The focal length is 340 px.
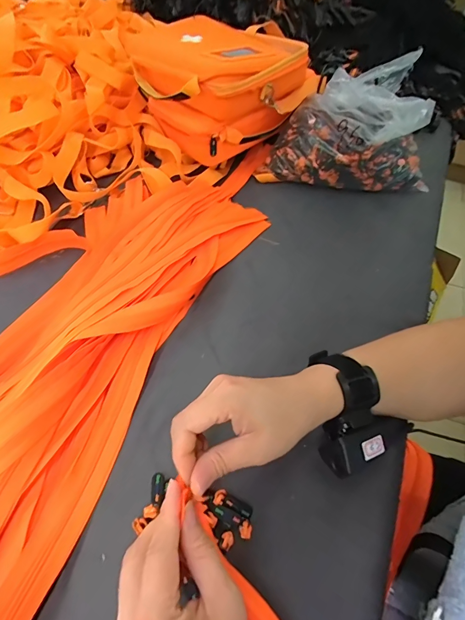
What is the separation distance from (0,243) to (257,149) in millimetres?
430

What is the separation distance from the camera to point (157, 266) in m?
0.459

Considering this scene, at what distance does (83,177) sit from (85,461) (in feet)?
1.436

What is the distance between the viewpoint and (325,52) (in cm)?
64.3

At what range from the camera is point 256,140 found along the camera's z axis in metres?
0.548

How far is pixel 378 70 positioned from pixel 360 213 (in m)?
0.199

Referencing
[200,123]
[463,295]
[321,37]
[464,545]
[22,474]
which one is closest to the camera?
[464,545]

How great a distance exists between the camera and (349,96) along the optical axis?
1.461ft

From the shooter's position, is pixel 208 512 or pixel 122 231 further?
pixel 122 231

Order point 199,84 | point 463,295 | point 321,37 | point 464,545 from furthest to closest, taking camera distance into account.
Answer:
1. point 463,295
2. point 321,37
3. point 199,84
4. point 464,545

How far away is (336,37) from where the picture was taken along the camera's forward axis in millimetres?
653

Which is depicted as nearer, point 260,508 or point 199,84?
point 260,508

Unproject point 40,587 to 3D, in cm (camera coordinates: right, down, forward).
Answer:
(-15.3, 22.1, 27.4)

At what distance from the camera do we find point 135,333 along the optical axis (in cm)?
39.6

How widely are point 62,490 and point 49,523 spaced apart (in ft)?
0.085

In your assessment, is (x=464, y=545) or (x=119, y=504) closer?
(x=464, y=545)

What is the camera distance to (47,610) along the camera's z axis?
10.72 inches

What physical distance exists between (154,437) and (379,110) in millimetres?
478

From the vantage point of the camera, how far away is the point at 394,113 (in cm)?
43.6

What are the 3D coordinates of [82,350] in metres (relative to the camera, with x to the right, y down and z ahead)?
(-0.158, 0.042, 0.363)

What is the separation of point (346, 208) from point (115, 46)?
512 mm

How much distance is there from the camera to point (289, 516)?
1.002 feet

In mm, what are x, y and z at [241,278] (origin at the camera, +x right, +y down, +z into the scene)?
(13, -44, 473)
